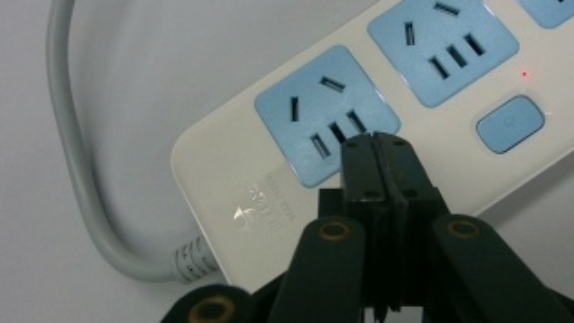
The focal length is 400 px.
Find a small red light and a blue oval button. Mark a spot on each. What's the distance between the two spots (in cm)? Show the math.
Small red light: pixel (524, 73), depth ≈ 11.5 cm
Blue oval button: pixel (509, 115), depth ≈ 11.3 cm
Difference in the image plane ≈ 1.3 cm
Depth difference = 11.5 - 11.3 = 0.2 cm
Total distance = sqrt(difference in the image plane^2 + depth difference^2) = sqrt(1.3^2 + 0.2^2) = 1.3 cm
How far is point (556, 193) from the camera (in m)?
0.14
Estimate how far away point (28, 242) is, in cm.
15.6
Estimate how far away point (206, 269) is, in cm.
12.6
